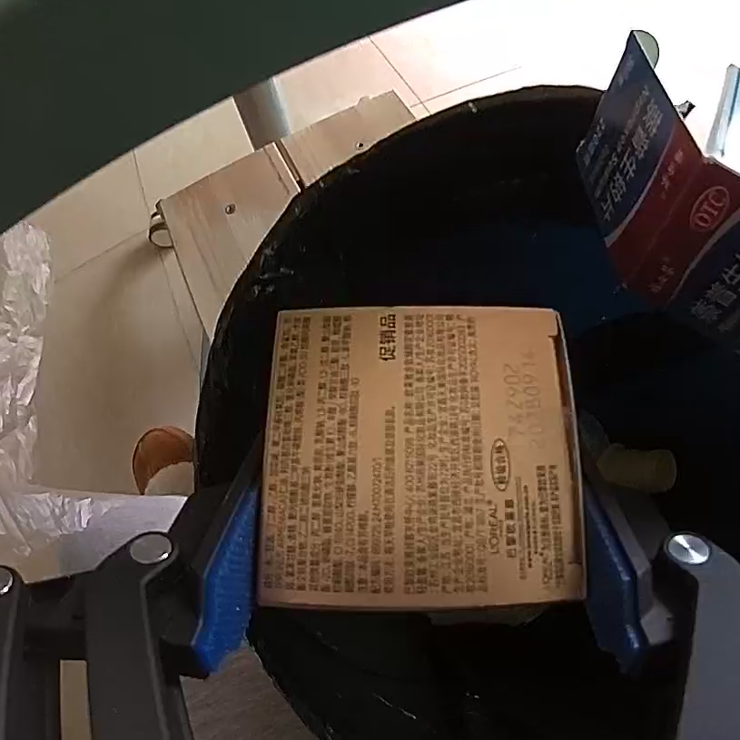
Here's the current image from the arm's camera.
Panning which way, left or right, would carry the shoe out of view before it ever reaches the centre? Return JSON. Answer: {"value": "right"}
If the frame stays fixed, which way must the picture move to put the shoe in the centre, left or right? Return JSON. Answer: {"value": "right"}
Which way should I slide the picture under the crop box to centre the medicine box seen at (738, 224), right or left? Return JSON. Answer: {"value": "left"}
